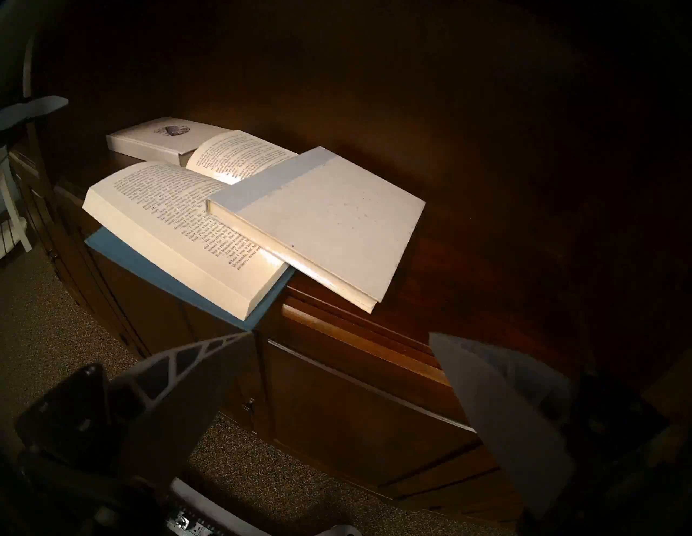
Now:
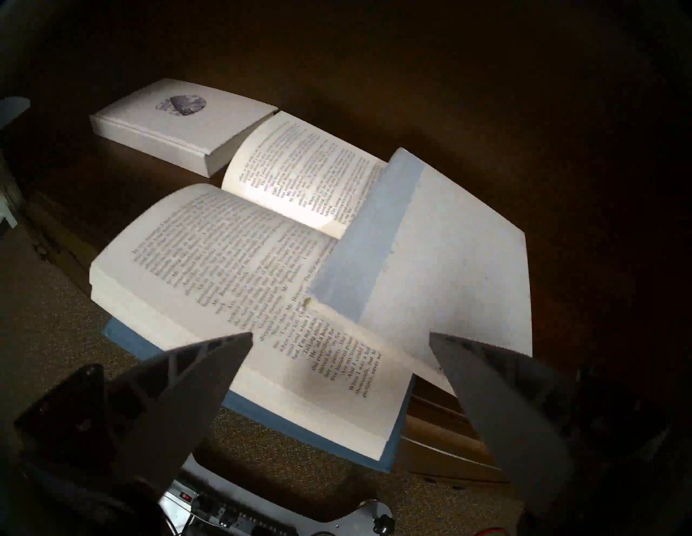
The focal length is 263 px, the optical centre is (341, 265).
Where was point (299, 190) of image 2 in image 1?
[234, 168]
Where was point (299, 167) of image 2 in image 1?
[237, 155]
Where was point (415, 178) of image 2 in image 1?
[323, 161]
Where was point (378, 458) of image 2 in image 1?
[243, 319]
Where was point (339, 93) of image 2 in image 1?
[279, 116]
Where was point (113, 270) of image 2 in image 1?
[100, 191]
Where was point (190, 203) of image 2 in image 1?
[155, 165]
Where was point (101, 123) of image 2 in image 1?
[113, 139]
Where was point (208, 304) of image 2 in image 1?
[148, 208]
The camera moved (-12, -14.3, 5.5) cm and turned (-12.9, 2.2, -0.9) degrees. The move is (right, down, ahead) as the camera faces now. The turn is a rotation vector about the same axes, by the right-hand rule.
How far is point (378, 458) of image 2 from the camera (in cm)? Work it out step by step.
In image 1: (243, 319)
Lens distortion: too large to triangulate
Estimated depth ≈ 17.0 cm
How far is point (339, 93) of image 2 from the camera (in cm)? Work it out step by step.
In image 1: (279, 116)
Lens distortion: too large to triangulate
Estimated depth ≈ 32.3 cm
